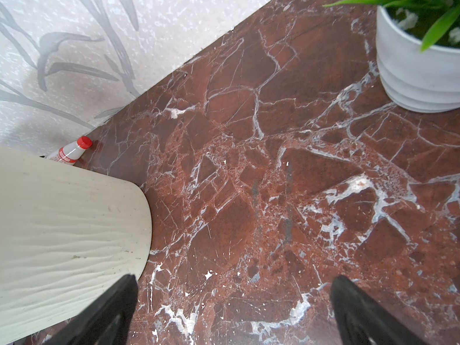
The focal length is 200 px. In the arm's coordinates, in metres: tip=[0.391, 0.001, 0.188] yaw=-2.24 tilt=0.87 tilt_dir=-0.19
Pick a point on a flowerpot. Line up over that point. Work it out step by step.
Flowerpot: pixel (437, 79)
Where the gripper would land: (301, 251)
Offset right in the picture ≈ 0.125 m
Offset up in the picture ≈ 0.126 m
Picture right, in the arm's axes = (cos(yaw), sin(yaw)) = (cos(-2.24), sin(-2.24)) = (-0.620, -0.784)
Picture up, in the arm's axes = (-sin(yaw), cos(yaw)) = (0.784, -0.620)
Move = offset right × picture right + offset up × picture up = 0.125 × (-0.620, -0.784) + 0.126 × (0.784, -0.620) = (0.021, -0.176) m
Target = tip + move = (0.391, 0.001) + (0.021, -0.176) = (0.412, -0.175) m
Length of the move = √(0.021² + (-0.176)²) = 0.177 m
Lined up before moving (within 0.02 m)? 0.177 ≥ 0.02, so no
